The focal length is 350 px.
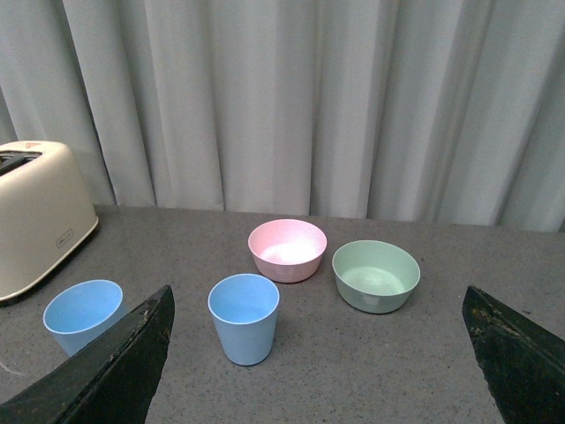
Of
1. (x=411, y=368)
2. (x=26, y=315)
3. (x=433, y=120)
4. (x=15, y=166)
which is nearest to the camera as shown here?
(x=411, y=368)

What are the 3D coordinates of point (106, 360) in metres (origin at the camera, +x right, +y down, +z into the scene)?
(-0.035, 0.029, 0.069)

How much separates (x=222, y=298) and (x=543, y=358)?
365mm

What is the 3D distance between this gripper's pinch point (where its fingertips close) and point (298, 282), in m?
0.431

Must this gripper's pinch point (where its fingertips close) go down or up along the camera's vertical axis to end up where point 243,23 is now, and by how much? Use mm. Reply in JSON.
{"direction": "up", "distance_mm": 318}

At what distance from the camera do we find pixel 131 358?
0.250 feet

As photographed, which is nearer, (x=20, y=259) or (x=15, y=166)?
(x=20, y=259)

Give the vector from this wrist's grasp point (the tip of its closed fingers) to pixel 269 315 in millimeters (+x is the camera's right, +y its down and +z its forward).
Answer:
(-22, 80, 262)

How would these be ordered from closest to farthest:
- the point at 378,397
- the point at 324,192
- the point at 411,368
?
the point at 378,397 → the point at 411,368 → the point at 324,192

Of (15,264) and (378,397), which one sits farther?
(15,264)

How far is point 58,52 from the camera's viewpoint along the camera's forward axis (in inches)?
22.30

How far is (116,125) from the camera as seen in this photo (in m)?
0.607

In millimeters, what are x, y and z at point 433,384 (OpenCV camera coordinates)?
(165, 184, 380)

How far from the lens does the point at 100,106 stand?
584 mm

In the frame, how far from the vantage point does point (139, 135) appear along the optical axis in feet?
2.100

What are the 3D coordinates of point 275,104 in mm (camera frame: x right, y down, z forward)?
(-12, -185, 582)

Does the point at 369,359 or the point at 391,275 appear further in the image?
the point at 391,275

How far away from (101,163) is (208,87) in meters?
0.271

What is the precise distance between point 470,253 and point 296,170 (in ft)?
1.093

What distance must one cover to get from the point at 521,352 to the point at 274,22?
21.48 inches

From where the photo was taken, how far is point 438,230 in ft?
2.141

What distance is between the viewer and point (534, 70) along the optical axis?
53.3cm

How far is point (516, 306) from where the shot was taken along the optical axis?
0.482 m

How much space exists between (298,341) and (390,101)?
43.0 cm

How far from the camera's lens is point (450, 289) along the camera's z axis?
51.0 cm

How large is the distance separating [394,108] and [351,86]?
97mm

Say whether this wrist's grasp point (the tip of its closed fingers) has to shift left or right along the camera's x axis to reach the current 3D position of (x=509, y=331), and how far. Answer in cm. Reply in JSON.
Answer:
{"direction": "right", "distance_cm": 4.5}
